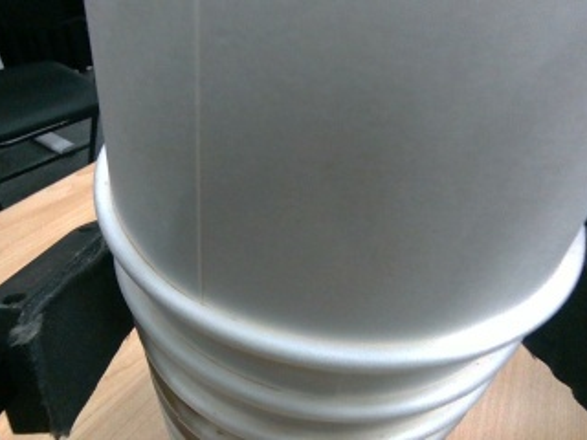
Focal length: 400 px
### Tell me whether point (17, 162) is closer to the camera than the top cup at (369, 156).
No.

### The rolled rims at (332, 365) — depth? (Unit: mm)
46 millimeters.

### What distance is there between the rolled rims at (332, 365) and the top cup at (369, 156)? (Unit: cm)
2.5 centimeters.

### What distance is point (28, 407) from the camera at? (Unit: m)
0.064 meters.

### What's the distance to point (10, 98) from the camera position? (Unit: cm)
102.1 centimeters.

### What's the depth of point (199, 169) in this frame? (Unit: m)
0.040 meters.

